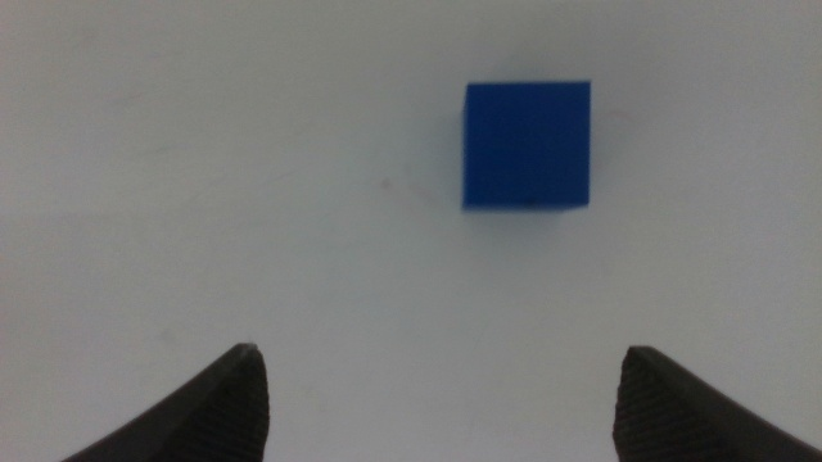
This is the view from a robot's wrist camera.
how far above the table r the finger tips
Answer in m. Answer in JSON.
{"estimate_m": 0.175}
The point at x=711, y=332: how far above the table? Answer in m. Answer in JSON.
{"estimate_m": 0.000}
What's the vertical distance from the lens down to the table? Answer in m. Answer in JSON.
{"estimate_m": 0.294}
